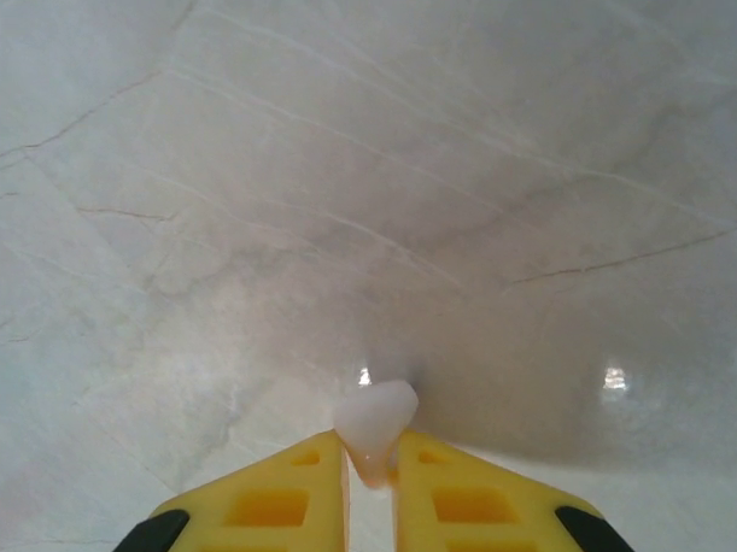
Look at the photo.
Seen from the camera, pixel (352, 59) lies at a depth of 2.9 in.
The camera is separated from pixel (720, 447) by 3.0 in.
For pixel (89, 393) versus pixel (46, 112), the deeper object is pixel (89, 393).
Pixel (245, 416) lies at roughly 4.6 in from the camera.
Measured from the camera, pixel (376, 168) is 3.1 in away.
The estimated depth of pixel (442, 236) from the camera is 3.1 in.
The distance from pixel (352, 59) to pixel (720, 447) is 3.4 in.
